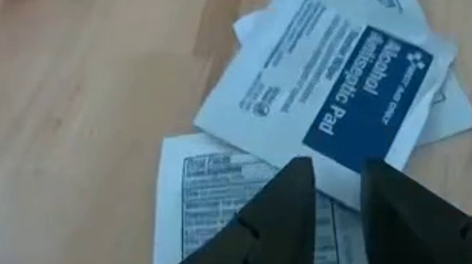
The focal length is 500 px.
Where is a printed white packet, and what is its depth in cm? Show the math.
Location: (329, 84)
Edges: (249, 44), (420, 133)
Span in pixels = sqrt((420 - 249)**2 + (133 - 44)**2) = 193 px
Physical span ~ 4.9 cm
Distance = focal length * physical span / span in pixels = 500 * 4.9 / 193 = 12.7 cm
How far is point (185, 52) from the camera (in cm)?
13.6
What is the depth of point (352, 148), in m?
0.117
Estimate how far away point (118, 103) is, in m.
0.131
